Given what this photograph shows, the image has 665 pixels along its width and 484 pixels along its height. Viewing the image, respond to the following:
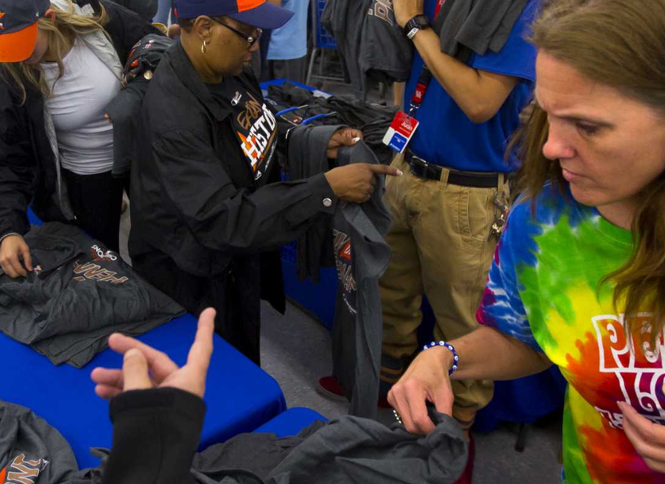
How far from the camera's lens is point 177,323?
81.5 inches

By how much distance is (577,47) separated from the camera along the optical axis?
109cm

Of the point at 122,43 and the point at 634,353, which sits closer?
the point at 634,353

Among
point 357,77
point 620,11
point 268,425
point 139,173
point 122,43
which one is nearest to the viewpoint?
point 620,11

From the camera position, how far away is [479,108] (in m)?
2.14

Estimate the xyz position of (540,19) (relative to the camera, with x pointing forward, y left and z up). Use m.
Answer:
(1.20, -0.32, 0.36)

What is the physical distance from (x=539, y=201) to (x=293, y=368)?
2041mm

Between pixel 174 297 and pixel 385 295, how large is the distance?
827mm

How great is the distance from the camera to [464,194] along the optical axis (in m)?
2.29

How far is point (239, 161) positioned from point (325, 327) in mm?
1438

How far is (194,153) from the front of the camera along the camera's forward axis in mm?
1931

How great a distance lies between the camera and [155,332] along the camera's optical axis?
6.62 feet

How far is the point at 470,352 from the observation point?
54.8 inches

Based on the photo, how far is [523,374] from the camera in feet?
4.76

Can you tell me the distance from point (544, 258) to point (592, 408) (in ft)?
0.93

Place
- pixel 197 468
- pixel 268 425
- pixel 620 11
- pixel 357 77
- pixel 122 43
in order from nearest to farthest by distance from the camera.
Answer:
pixel 620 11
pixel 197 468
pixel 268 425
pixel 122 43
pixel 357 77

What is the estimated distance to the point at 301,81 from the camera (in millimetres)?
6485

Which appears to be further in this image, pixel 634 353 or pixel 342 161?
pixel 342 161

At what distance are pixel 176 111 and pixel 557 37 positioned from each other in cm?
111

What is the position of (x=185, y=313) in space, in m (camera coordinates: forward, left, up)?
(2.13, 0.45, -0.22)

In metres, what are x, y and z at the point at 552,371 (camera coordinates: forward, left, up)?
(2.65, -0.75, -0.45)

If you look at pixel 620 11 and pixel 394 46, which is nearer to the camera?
pixel 620 11

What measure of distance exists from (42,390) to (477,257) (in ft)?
4.47
